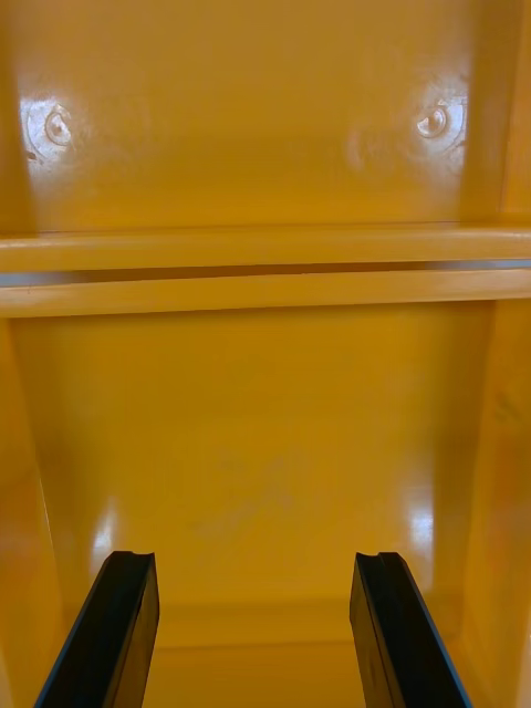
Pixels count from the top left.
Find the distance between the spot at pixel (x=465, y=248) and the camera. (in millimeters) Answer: It's about 204 millimeters away.
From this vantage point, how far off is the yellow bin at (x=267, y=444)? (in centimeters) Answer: The yellow bin at (x=267, y=444) sits about 29.2 centimeters away.
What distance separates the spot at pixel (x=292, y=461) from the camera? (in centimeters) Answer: Approximately 29.6 centimeters.
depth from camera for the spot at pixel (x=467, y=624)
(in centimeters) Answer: Around 32.5 centimeters.
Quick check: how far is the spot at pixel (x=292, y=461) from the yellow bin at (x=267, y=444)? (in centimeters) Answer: Just about 2.2 centimeters.
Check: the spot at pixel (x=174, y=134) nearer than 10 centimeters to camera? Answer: no
